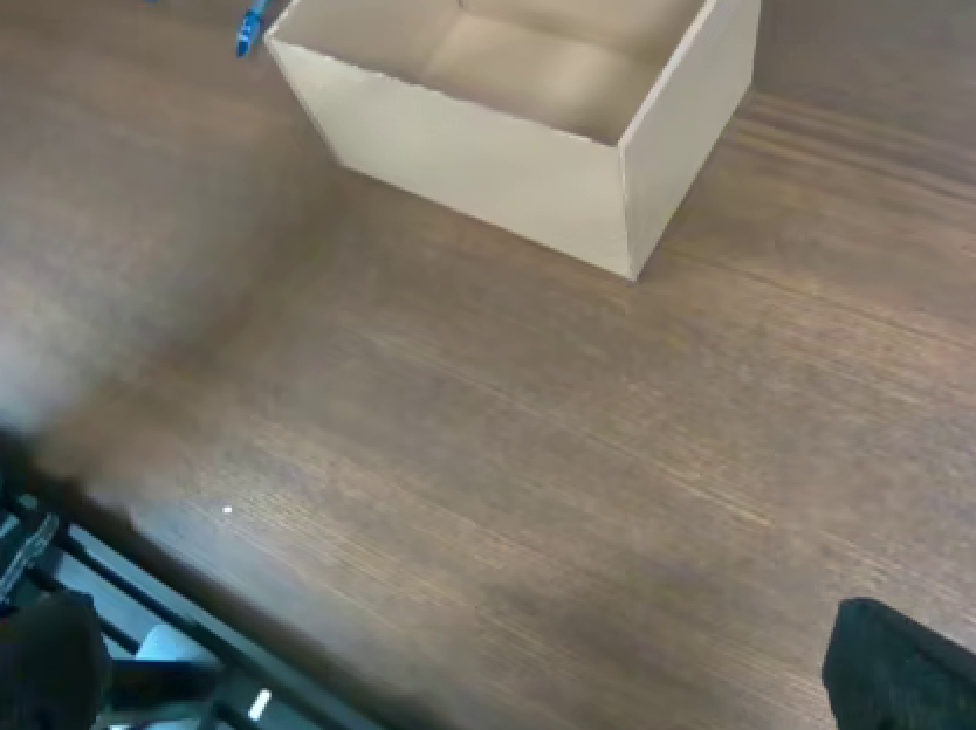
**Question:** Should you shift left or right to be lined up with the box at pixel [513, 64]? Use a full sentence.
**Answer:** To reach the box at pixel [513, 64], the hand has to go right.

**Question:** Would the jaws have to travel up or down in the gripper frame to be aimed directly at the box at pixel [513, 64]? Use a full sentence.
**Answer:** To aim directly at the box at pixel [513, 64], the end effector must shift, in its own frame, up.

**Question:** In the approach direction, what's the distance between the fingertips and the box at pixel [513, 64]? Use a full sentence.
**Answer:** The axial distance from the jaws to the box at pixel [513, 64] is 0.412 m.

